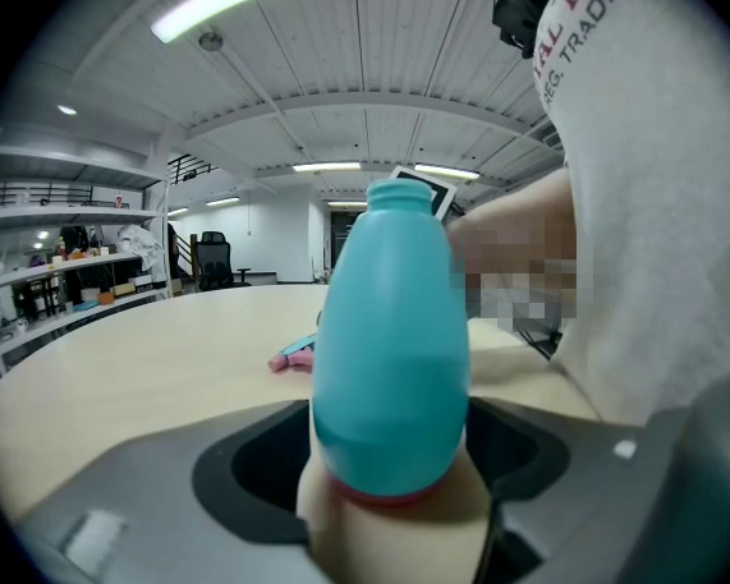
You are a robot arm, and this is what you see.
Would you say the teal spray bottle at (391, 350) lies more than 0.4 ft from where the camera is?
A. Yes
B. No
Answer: B
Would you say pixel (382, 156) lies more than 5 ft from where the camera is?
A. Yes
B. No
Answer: A
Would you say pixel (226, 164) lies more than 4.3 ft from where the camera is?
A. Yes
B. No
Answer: A
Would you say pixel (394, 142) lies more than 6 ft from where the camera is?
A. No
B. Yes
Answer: B
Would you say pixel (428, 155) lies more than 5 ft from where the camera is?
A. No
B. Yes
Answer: B
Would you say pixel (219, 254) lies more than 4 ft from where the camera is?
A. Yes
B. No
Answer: A
